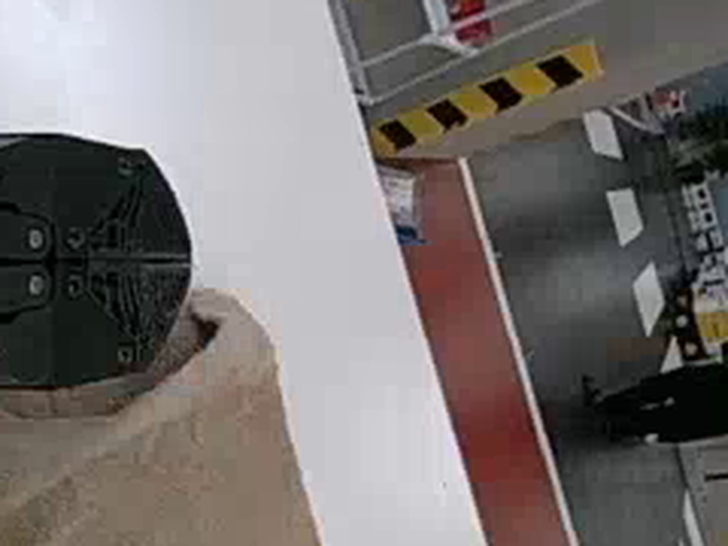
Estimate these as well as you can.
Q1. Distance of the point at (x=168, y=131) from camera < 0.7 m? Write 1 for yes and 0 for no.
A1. 1

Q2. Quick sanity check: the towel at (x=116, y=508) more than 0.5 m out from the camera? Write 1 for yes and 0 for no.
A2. 0

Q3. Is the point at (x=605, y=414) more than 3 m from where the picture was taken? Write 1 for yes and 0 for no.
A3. 1

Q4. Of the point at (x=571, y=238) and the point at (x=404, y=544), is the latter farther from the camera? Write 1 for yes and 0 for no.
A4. 0

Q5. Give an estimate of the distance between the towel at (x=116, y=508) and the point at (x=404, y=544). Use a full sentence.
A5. In the real scene, the towel at (x=116, y=508) and the point at (x=404, y=544) are separated by 0.23 m, point to point.

